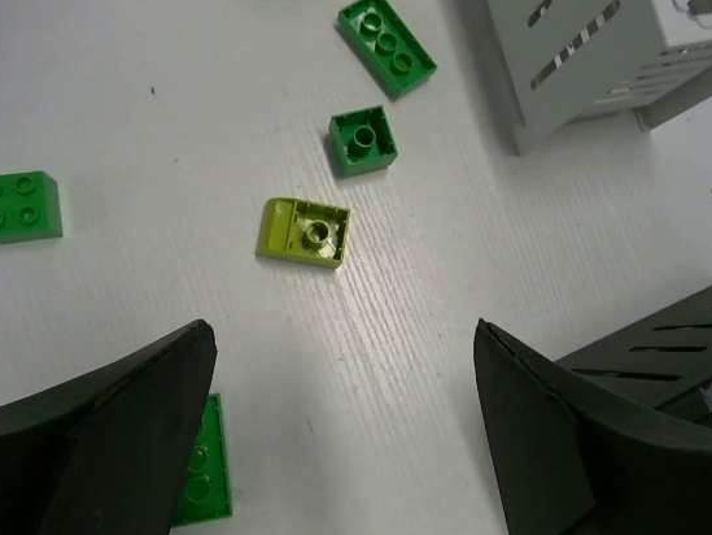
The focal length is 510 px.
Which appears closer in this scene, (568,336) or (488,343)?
(488,343)

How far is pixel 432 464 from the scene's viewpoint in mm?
295

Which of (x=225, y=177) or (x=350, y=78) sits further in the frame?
(x=350, y=78)

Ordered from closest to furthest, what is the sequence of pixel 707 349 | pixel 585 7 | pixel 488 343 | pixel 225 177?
pixel 488 343 → pixel 707 349 → pixel 585 7 → pixel 225 177

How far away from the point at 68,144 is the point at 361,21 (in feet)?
0.623

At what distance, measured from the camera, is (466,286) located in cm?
31.6

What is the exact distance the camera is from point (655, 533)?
59 mm

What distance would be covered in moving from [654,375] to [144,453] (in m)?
0.212

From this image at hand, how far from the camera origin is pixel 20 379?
0.267m

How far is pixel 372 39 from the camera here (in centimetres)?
32.4

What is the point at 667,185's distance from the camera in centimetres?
35.3

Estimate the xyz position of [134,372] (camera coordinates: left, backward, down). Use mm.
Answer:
(45, -103, 21)

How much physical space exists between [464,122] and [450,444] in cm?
20.4

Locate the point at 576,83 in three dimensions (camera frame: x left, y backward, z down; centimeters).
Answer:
(-11.7, -26.6, -9.7)

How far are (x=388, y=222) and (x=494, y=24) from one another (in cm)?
14.6

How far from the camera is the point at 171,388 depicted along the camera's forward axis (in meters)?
0.116

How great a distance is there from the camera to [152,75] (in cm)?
30.3

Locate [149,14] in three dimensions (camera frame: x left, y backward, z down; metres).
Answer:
(0.124, -0.309, -0.152)

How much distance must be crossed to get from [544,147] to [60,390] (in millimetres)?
323

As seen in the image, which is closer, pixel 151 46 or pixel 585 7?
pixel 585 7

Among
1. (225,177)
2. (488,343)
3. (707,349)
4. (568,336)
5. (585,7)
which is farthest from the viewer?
(568,336)

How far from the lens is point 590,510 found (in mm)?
72

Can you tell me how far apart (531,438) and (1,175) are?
0.932ft
